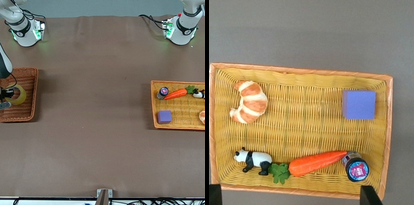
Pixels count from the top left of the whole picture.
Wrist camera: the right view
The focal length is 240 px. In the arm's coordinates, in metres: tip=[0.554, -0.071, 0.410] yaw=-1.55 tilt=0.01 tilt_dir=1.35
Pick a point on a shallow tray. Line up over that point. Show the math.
Shallow tray: pixel (298, 71)
Going straight down, the gripper lands at: (302, 121)
Error right in the image ≈ -0.006 m
Error up in the image ≈ 0.115 m
Image right, in the arm's axes = (cos(yaw), sin(yaw)) = (cos(-1.55), sin(-1.55)) = (0.021, -1.000)
Image up, in the arm's axes = (-sin(yaw), cos(yaw)) = (1.000, 0.021)
Move = error right × image right + error up × image up = -0.006 × (0.021, -1.000) + 0.115 × (1.000, 0.021) = (0.115, 0.008) m
New position = tip + move = (0.554, -0.071) + (0.115, 0.008) = (0.669, -0.063) m
Distance to move = √(0.115² + 0.008²) = 0.115 m
Lined up to begin with (within 0.02 m)? 0.115 ≥ 0.02, so no
